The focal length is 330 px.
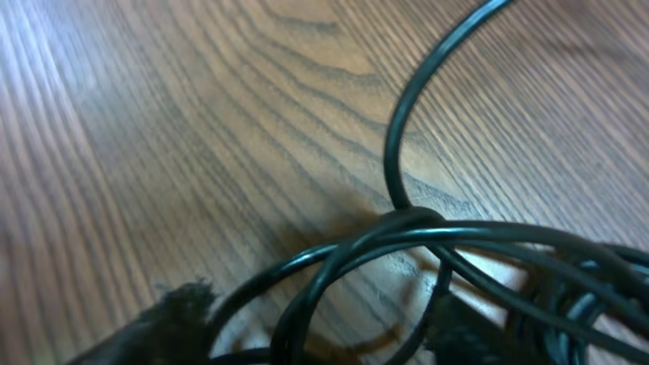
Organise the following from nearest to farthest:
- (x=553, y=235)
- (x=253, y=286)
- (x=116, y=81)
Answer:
(x=553, y=235) → (x=253, y=286) → (x=116, y=81)

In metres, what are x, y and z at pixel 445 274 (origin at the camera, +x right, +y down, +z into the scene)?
(0.045, 0.034, 0.119)

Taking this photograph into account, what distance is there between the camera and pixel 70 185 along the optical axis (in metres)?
0.139

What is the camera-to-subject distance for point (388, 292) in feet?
0.396

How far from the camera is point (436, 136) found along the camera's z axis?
0.434ft

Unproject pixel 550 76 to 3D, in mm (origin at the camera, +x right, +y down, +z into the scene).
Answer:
(94, -43, 134)

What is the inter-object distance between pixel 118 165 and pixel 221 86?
2.19 inches

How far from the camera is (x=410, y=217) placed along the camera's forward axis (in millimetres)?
108

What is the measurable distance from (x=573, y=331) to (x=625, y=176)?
6.4 cm

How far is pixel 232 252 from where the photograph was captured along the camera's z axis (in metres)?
0.128

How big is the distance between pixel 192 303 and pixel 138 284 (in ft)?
0.203

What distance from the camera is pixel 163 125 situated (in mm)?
142

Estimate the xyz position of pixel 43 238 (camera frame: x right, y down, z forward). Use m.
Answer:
(-0.116, 0.024, 0.135)

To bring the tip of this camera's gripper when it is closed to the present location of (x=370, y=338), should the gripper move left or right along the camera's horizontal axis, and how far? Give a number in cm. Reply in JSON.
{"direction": "right", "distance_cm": 1.8}

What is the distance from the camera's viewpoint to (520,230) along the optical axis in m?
0.105

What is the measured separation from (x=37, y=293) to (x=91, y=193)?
0.044m

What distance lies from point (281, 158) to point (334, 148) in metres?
0.022

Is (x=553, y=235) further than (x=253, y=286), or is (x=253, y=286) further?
(x=253, y=286)

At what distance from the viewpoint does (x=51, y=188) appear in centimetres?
14.0

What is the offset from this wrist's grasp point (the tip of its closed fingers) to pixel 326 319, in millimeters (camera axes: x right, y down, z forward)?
(2, 16, 25)

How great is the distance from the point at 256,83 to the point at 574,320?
145 mm

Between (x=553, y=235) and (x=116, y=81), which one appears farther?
(x=116, y=81)

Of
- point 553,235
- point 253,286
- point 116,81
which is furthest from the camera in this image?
point 116,81

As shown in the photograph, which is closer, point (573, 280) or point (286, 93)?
point (573, 280)

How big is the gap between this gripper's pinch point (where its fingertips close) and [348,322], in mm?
31

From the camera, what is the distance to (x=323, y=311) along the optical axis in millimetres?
121

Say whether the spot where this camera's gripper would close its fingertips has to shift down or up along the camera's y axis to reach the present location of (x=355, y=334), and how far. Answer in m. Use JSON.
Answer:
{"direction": "down", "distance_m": 0.020}
